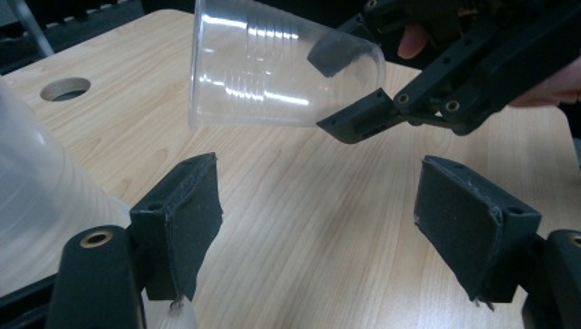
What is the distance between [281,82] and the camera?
5.47 inches

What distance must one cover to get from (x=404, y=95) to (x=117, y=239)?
125 mm

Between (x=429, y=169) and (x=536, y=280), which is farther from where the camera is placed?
(x=429, y=169)

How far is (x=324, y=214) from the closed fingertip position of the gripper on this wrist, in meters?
0.119

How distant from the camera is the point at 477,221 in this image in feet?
0.240

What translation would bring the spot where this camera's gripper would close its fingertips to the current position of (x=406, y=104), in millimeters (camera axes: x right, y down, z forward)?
(42, -34, 20)

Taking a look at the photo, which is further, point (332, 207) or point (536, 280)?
point (332, 207)

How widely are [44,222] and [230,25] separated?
92mm

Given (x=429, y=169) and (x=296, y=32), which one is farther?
(x=296, y=32)

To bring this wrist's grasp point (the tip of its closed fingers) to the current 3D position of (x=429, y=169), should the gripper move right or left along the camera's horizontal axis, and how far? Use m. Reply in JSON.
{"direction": "right", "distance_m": 0.034}

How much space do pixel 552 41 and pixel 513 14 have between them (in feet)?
0.062

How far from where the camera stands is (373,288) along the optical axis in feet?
0.624

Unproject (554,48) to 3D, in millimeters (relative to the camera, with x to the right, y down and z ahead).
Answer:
(98, -43, 109)

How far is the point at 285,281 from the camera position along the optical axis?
0.627 ft

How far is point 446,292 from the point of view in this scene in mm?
190

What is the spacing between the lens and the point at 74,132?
0.284 m

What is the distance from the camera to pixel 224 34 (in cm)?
11.9

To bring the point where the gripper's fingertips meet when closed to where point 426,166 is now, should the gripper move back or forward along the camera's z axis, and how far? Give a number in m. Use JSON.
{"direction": "back", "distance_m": 0.019}

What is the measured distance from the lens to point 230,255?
0.202m

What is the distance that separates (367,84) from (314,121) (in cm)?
3.4

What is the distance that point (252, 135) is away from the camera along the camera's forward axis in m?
0.289

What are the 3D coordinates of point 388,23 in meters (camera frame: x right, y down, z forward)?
(0.057, -0.082, 0.171)

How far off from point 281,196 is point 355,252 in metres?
0.071

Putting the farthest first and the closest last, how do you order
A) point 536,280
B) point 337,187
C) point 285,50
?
point 337,187
point 285,50
point 536,280

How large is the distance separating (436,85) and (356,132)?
4.3 centimetres

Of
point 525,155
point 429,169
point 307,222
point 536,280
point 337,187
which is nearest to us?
point 536,280

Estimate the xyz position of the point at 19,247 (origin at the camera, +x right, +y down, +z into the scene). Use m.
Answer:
(-0.060, 0.018, 0.065)
